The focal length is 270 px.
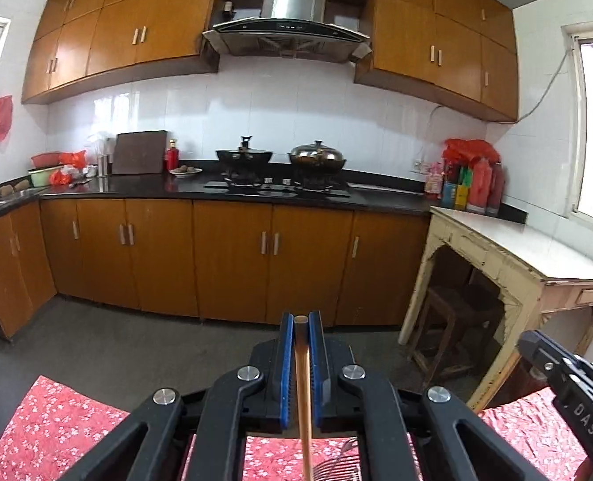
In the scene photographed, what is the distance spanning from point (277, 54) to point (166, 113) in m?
0.81

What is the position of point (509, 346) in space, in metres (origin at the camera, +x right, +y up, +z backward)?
(0.643, -0.313, -0.592)

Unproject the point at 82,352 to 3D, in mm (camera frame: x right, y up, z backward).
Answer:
(-1095, -551, -980)

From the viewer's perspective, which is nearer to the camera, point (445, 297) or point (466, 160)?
point (445, 297)

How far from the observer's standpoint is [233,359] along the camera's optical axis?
3.917 feet

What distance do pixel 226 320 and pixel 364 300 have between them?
0.77 m

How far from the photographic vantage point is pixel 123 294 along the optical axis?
1.34 metres

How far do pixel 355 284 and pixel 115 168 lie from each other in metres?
1.72

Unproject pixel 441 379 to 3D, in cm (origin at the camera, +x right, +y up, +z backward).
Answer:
(71.6, -67.9, -107.9)

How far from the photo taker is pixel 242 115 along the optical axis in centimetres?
157.2

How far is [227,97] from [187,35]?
0.52 m

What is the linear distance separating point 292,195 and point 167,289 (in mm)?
822

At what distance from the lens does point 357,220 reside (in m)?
1.25

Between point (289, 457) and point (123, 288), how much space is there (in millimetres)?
1440

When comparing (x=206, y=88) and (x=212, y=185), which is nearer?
(x=212, y=185)

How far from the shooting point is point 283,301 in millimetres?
1386

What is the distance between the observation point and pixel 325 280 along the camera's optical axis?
4.429ft

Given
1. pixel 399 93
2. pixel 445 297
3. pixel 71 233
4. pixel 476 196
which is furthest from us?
pixel 399 93

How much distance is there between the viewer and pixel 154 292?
4.385 feet

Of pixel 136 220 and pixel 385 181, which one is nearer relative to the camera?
pixel 136 220

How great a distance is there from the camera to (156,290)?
1.33m

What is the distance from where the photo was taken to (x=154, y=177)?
1.48 meters

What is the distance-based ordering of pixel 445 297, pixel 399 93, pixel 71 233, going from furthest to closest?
pixel 399 93 → pixel 71 233 → pixel 445 297
